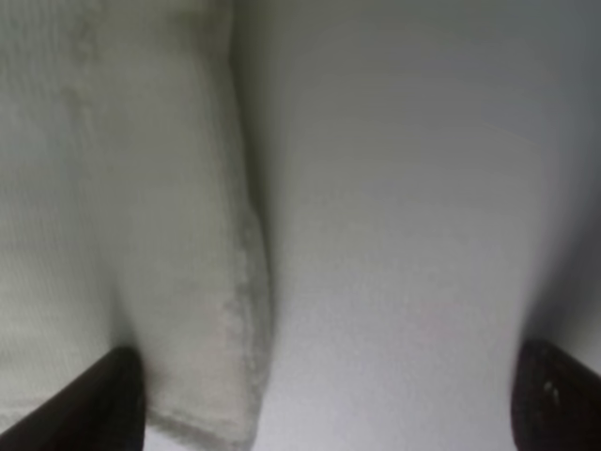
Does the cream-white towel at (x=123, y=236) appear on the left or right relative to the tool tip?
Left, I think.

